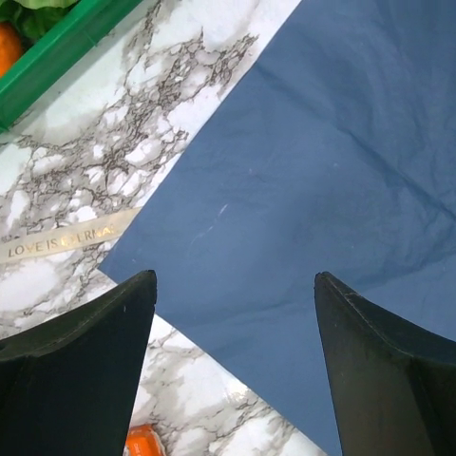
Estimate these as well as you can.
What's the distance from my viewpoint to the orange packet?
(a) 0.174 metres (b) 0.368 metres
b
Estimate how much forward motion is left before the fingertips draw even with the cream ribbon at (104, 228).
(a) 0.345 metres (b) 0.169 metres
b
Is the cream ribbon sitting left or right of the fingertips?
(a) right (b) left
b
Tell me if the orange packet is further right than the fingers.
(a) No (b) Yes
a
